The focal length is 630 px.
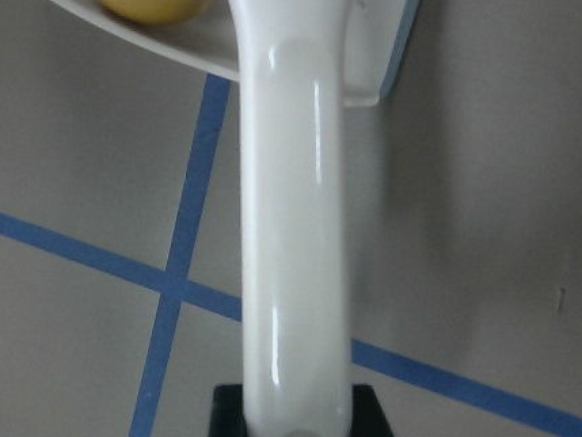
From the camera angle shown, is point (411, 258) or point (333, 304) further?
point (411, 258)

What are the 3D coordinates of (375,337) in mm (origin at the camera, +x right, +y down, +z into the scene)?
(31, 45, 240)

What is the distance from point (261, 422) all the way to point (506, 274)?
4.81 inches

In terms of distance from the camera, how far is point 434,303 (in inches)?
9.15

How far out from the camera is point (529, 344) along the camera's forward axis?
0.228 meters

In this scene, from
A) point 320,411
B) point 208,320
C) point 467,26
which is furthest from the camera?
point 208,320

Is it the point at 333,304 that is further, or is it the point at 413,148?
the point at 413,148

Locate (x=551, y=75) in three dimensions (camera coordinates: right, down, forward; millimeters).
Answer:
(84, -47, 207)

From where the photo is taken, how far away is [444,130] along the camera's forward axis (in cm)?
21.8

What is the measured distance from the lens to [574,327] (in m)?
0.223

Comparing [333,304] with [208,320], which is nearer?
[333,304]

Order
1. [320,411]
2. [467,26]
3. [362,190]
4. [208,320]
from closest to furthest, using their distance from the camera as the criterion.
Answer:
[320,411] < [467,26] < [362,190] < [208,320]

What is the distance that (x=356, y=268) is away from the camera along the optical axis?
236 mm

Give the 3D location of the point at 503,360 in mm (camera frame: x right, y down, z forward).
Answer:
(76, 50, 231)

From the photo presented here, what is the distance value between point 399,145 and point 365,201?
0.92 inches

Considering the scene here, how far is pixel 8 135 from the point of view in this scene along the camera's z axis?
0.259 meters

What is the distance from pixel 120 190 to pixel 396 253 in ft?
0.369

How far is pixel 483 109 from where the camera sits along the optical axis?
0.214 m

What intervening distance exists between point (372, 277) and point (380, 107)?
6.2 cm

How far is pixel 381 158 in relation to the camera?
225 millimetres

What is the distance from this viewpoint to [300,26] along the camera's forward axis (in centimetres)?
13.3

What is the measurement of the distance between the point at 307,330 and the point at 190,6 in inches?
4.62

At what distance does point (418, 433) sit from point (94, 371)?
5.45 inches
